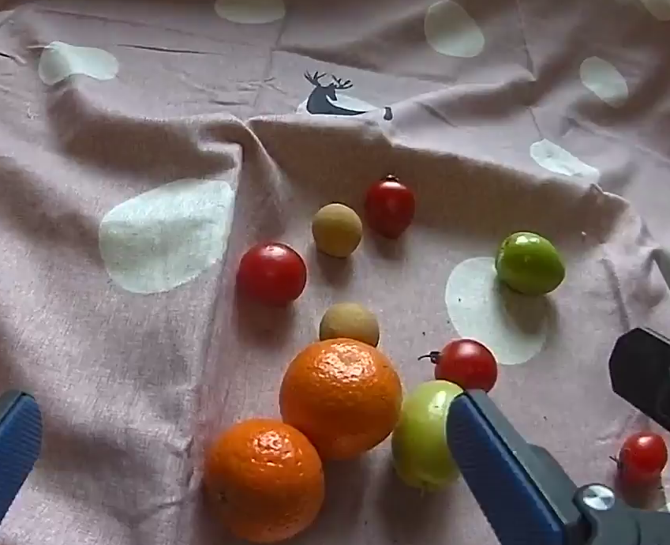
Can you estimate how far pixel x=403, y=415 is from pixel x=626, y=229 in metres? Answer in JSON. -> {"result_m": 0.228}
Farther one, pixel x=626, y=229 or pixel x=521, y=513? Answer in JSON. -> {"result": "pixel x=626, y=229"}
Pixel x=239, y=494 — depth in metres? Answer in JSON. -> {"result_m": 0.139}
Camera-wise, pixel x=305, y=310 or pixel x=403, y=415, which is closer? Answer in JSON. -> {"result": "pixel x=403, y=415"}
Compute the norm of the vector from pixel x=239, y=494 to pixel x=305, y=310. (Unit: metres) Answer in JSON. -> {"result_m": 0.104}
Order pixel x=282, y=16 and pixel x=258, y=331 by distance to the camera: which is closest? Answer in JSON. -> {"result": "pixel x=258, y=331"}
